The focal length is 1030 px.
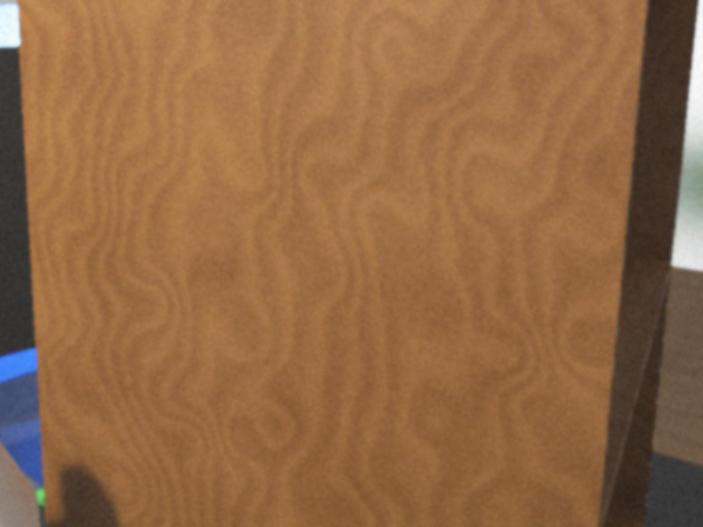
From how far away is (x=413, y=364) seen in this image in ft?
1.446

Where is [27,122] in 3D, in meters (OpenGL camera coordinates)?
(-0.154, 0.067, -0.478)

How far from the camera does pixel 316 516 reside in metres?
0.476

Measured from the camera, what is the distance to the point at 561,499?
43.3 cm

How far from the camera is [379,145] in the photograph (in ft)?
1.385

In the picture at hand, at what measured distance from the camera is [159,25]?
44.2 cm

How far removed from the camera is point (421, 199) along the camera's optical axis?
1.384ft

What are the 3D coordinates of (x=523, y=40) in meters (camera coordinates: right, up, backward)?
(0.064, 0.084, -0.393)

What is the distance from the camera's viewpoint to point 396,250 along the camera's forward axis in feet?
1.414

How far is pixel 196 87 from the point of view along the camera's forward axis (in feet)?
1.455

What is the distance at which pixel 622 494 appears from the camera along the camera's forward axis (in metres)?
0.931
